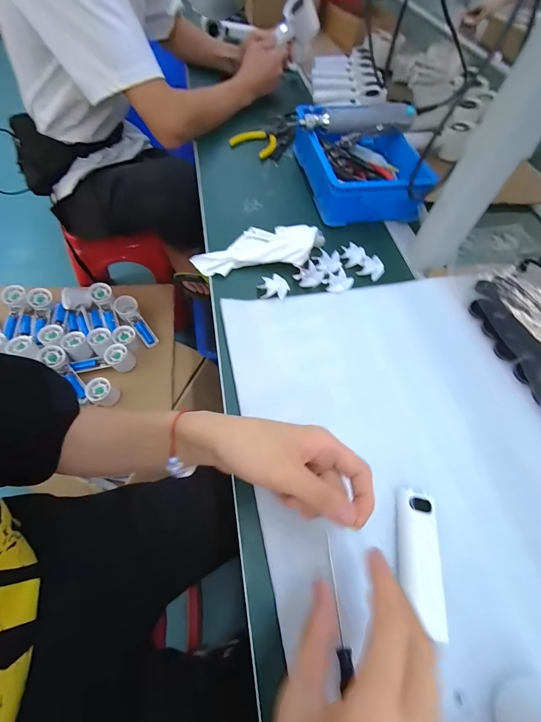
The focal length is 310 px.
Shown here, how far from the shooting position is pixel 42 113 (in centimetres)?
65.3

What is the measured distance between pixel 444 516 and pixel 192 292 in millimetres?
843

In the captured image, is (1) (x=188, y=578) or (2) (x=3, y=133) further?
(2) (x=3, y=133)

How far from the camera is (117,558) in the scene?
0.405 m

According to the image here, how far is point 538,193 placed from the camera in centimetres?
62.4

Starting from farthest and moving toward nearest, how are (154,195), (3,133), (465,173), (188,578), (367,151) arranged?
(3,133)
(154,195)
(367,151)
(188,578)
(465,173)

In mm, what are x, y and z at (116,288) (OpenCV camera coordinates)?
(-464, -217, 939)

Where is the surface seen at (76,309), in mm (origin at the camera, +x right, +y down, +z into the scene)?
(-535, -142, 861)

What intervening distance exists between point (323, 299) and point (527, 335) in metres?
0.252

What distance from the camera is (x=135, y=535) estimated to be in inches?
16.68

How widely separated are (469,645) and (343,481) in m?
0.171

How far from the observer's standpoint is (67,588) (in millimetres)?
372

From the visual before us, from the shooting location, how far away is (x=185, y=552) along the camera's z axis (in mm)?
429

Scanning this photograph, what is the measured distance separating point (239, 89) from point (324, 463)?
78.3 cm

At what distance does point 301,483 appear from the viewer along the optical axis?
21.1 cm

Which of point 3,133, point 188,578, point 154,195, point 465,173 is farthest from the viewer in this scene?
point 3,133

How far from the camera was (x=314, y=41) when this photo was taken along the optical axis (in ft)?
2.906

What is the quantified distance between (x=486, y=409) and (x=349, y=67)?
90.1 cm

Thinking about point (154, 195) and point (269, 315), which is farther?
point (154, 195)

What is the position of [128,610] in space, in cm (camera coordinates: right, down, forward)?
(-17.7, 31.1, 38.9)

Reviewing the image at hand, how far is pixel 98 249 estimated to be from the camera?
35.05 inches

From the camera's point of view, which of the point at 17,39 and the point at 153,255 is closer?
the point at 17,39

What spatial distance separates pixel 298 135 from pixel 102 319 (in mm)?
667
